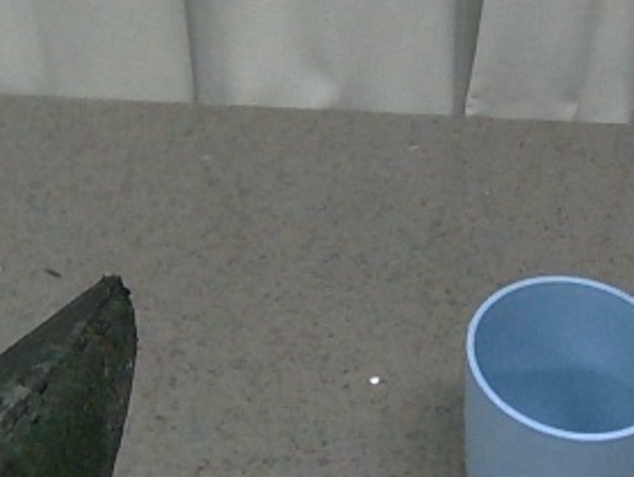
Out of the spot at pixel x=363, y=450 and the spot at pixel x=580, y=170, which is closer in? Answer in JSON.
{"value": "spot at pixel x=363, y=450"}
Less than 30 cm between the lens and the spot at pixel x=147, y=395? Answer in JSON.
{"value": false}
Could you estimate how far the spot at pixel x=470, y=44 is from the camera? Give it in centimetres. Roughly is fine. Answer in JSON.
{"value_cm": 62}
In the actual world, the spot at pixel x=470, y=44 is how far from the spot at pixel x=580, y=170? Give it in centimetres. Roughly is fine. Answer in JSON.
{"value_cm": 12}
